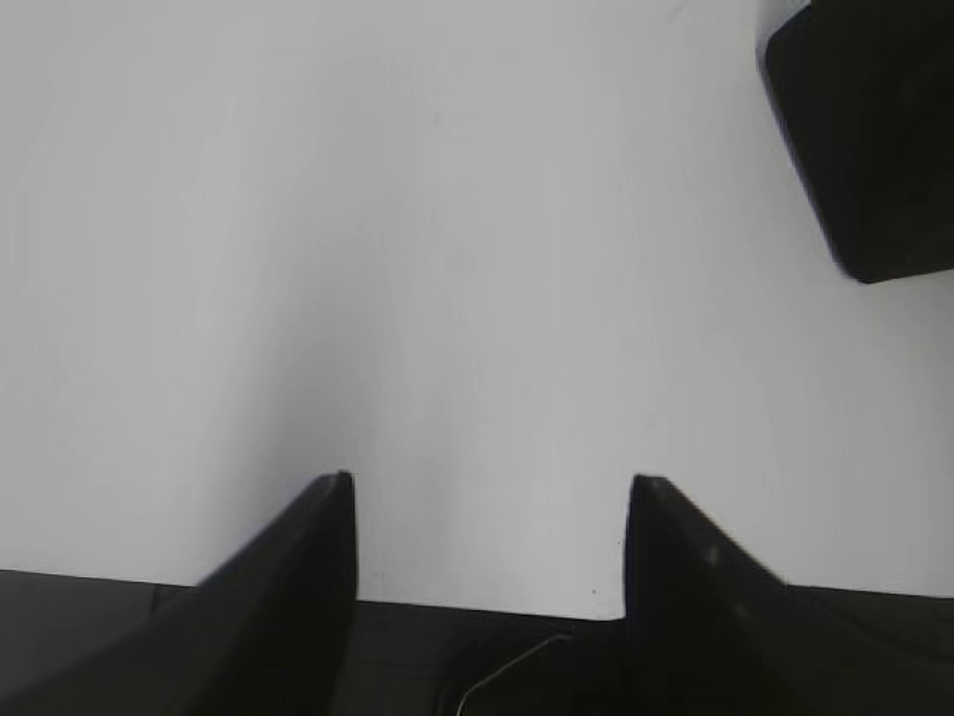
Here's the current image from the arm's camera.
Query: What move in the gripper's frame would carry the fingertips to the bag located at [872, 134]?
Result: Right by 18.7cm, up by 3.7cm, forward by 27.1cm
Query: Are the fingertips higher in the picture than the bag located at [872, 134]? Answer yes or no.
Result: No
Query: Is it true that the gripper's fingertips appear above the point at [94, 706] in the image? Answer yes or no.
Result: Yes
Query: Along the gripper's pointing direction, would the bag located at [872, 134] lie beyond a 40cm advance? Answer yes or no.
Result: No
